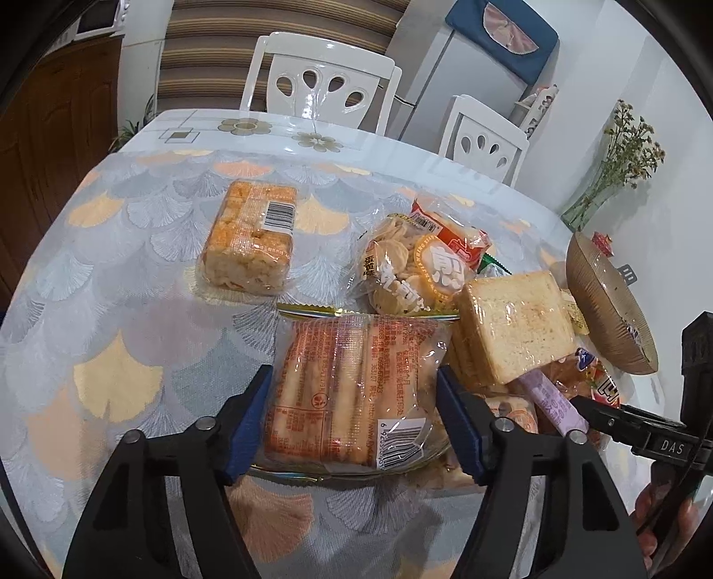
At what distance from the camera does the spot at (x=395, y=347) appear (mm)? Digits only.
106
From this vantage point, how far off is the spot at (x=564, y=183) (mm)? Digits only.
658
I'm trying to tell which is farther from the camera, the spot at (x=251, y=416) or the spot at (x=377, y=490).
spot at (x=377, y=490)
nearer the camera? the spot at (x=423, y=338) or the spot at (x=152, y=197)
spot at (x=423, y=338)
